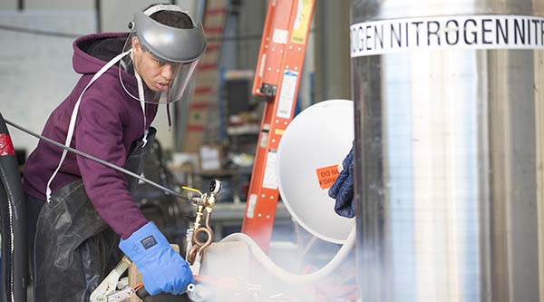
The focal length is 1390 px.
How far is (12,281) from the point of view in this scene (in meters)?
4.96

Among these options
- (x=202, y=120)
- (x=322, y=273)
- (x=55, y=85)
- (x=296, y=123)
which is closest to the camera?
(x=322, y=273)

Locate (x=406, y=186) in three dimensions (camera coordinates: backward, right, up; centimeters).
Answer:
(-268, 26, -7)

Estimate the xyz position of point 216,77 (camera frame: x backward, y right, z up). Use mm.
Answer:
(-20701, -828, 1091)

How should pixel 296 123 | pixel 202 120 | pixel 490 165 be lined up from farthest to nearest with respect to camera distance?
1. pixel 202 120
2. pixel 296 123
3. pixel 490 165

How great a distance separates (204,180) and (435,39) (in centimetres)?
1072

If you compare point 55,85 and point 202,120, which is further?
point 202,120

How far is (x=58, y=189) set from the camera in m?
4.97

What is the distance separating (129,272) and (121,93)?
1.99 feet

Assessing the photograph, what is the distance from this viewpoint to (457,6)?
2.59 meters

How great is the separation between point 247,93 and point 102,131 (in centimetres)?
1667

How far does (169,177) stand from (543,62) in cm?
752

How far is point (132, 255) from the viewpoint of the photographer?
433cm

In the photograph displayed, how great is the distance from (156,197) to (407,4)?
25.3 feet

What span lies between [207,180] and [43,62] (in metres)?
3.31

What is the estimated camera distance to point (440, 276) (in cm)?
267

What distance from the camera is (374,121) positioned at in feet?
8.98

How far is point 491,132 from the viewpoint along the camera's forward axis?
2.63 m

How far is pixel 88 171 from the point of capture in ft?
14.6

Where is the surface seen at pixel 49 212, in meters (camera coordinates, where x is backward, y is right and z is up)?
(-4.86, -0.78, -0.21)

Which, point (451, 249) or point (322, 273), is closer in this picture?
point (451, 249)

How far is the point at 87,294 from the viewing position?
15.9 feet

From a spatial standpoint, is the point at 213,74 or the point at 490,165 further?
the point at 213,74
